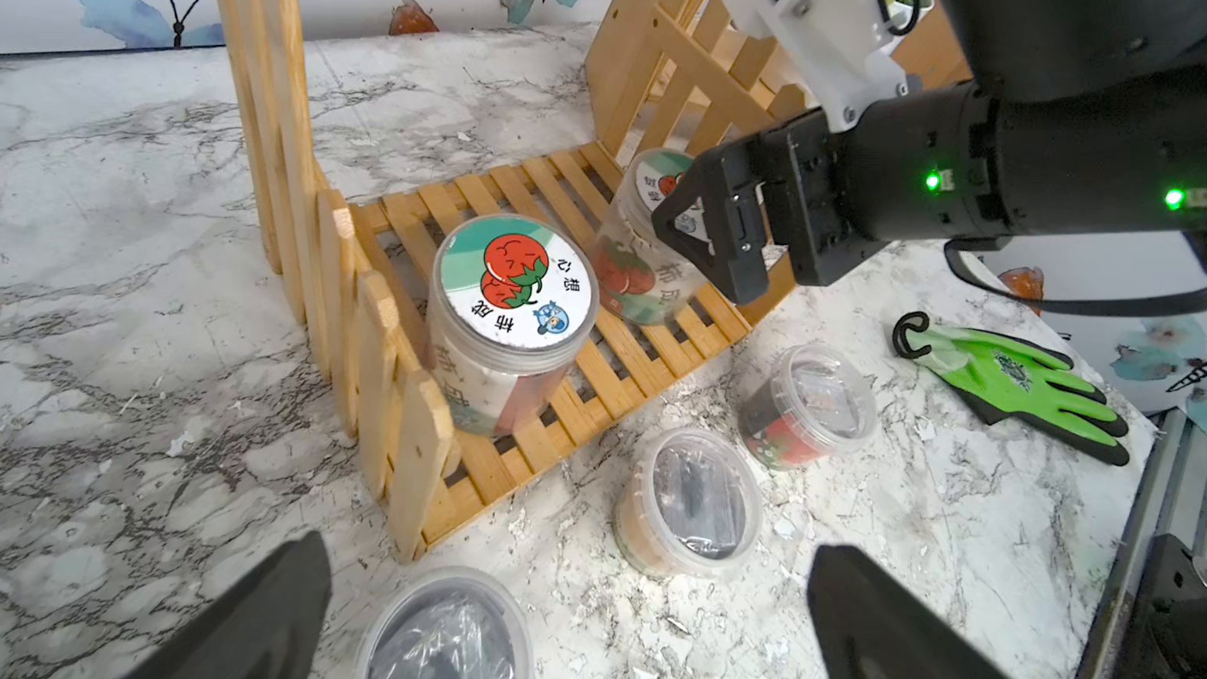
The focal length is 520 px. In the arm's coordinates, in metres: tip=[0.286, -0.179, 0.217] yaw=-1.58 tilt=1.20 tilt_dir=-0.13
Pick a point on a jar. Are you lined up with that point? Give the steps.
Jar: at (510, 310)
Where the gripper would land if it went straight down: (458, 665)
Gap right in the picture ~ 0.001 m
Gap up in the picture ~ 0.120 m
Picture right, in the arm's axes = (cos(yaw), sin(yaw)) = (cos(-1.58), sin(-1.58)) = (-0.009, -1.000)
Picture up, in the arm's axes = (-sin(yaw), cos(yaw)) = (1.000, -0.009)
Move = gap right * picture right + gap up * picture up = 0.001 * (-0.009, -1.000) + 0.120 * (1.000, -0.009) = (0.120, -0.002) m
Goal = tip + move = (0.286, -0.179) + (0.120, -0.002) = (0.406, -0.181) m
Length of the move = sqrt(0.120**2 + (-0.002)**2) = 0.120 m
Lined up (within 0.02 m)? 0.120 >= 0.02, so no
